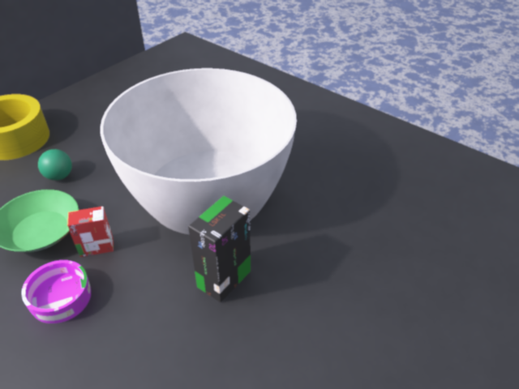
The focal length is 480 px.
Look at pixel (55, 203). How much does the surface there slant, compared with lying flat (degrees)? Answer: ~47 deg
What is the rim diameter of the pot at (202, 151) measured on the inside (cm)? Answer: ~22 cm
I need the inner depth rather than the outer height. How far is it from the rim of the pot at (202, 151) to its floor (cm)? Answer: ~12 cm
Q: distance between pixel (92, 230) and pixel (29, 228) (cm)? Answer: ~11 cm
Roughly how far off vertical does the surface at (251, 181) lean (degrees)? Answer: ~7 deg
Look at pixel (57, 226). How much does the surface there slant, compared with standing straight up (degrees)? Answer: ~90 deg
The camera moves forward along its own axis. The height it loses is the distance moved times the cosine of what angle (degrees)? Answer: ~46 deg
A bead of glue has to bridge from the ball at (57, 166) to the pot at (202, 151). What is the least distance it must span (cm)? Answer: ~9 cm
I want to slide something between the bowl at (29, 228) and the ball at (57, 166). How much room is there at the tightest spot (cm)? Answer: ~4 cm
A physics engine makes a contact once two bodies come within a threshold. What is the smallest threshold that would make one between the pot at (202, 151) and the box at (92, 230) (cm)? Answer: ~3 cm
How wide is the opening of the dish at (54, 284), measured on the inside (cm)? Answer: ~6 cm
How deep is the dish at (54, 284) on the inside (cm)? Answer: ~2 cm
